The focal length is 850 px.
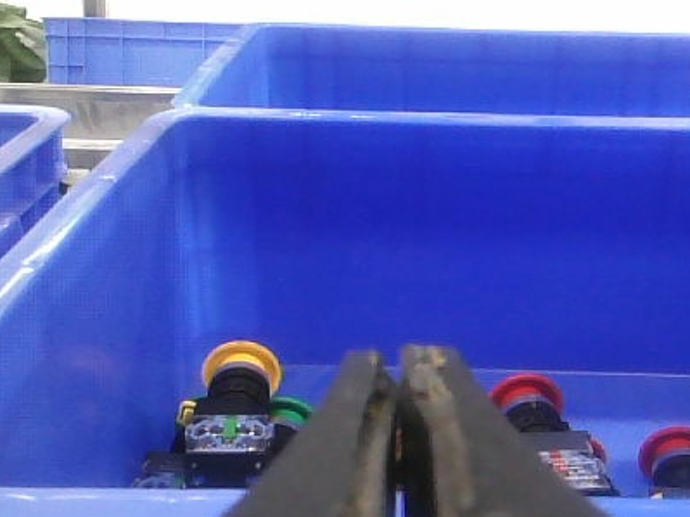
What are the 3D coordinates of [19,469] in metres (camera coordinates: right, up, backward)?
(-0.100, -0.065, -0.276)

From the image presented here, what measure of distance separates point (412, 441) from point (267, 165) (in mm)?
377

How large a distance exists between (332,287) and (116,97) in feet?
2.440

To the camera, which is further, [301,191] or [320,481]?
[301,191]

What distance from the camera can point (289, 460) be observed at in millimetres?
86

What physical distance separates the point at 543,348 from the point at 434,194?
0.398ft

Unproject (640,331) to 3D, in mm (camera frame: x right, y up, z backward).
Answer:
(178, -44, -506)

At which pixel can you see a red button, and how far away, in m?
[523, 388], 0.410 m

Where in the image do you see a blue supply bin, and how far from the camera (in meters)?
(18, 493), 0.188 meters

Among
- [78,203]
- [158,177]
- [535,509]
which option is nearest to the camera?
[535,509]

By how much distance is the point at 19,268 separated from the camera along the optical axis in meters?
0.290

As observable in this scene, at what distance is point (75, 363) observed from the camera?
32.2 cm

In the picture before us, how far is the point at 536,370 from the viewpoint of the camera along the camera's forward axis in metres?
0.520

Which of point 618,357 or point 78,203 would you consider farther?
point 618,357

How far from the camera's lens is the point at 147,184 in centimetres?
41.2

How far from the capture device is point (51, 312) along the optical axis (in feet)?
0.981

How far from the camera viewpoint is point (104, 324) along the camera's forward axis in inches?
13.94

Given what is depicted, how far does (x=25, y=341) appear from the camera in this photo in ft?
0.912

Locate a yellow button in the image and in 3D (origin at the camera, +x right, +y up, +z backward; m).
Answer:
[242, 357], at (-0.050, -0.048, -0.423)

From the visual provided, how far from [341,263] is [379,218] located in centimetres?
3.6
